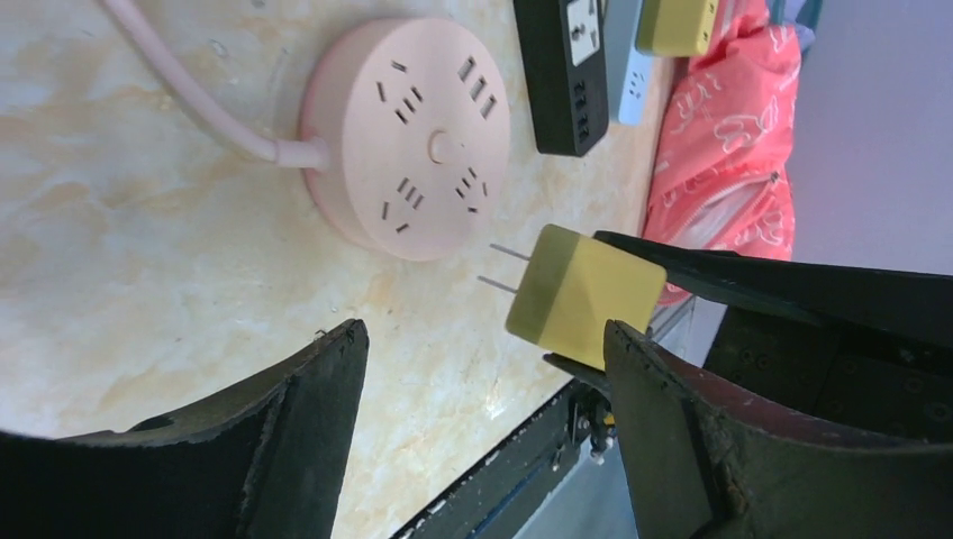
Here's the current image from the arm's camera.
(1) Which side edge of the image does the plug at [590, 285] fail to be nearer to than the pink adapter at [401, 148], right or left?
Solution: Left.
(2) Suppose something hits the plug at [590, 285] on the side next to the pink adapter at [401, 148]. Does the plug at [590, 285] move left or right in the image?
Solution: Right.
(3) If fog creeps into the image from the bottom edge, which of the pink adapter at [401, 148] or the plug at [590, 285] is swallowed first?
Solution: The plug.
